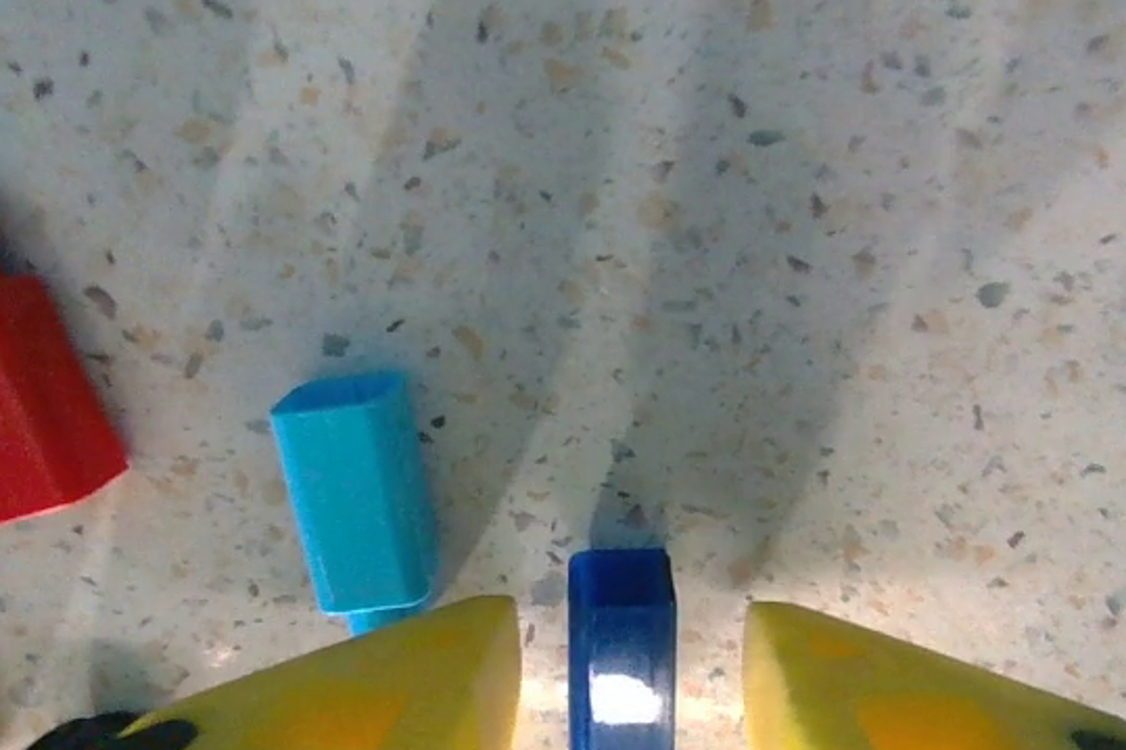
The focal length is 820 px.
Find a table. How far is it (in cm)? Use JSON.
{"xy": [890, 159], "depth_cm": 8.7}
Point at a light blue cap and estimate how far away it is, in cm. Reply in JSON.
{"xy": [354, 494], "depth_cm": 8.5}
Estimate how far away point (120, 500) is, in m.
0.095
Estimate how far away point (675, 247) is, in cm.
8.9
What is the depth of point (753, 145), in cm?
8.6
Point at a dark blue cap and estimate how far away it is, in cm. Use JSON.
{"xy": [621, 671], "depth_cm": 8.9}
